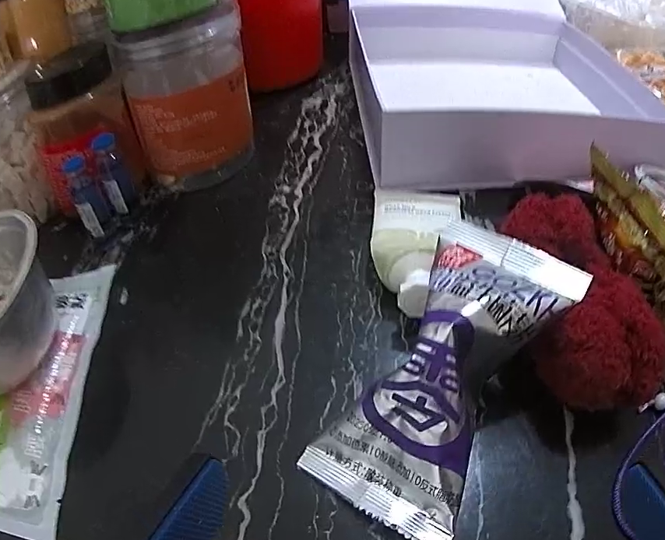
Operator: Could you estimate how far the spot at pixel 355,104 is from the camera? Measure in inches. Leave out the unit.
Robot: 15.2
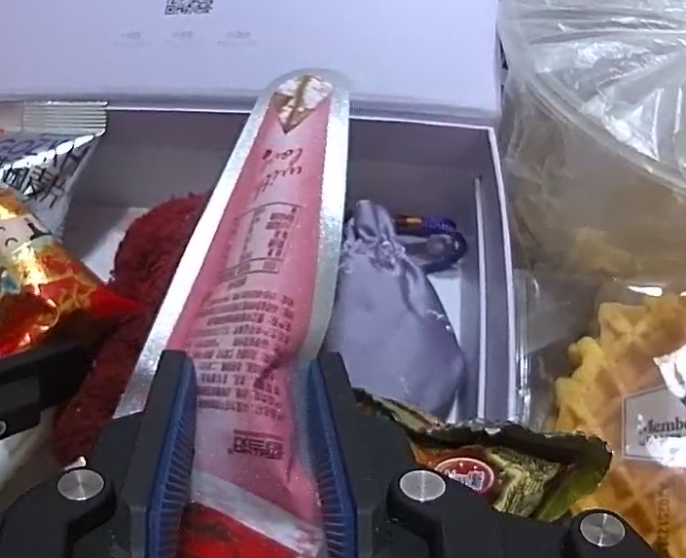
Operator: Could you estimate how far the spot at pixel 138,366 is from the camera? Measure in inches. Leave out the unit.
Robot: 5.3
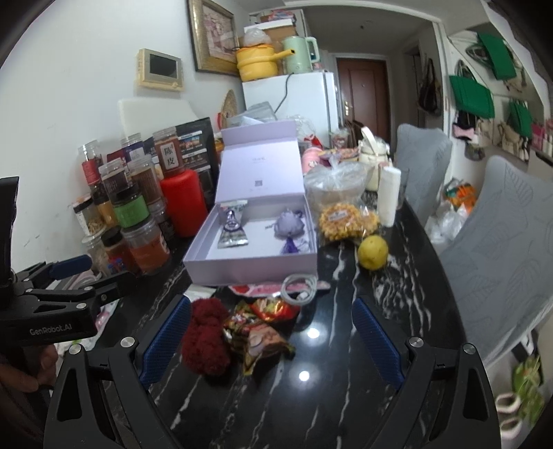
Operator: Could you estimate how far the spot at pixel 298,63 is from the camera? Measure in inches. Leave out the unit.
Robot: 33.9
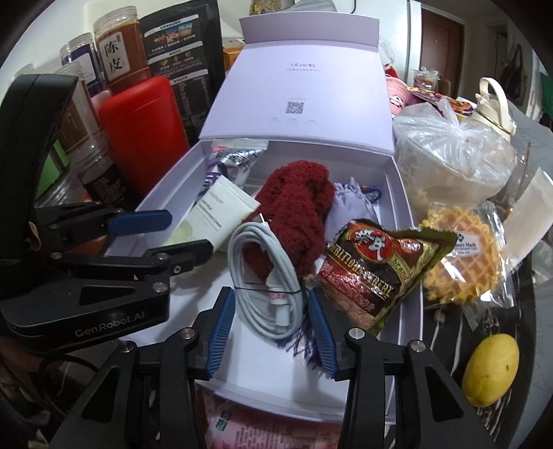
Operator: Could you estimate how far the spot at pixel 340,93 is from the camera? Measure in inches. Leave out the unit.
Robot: 7.8
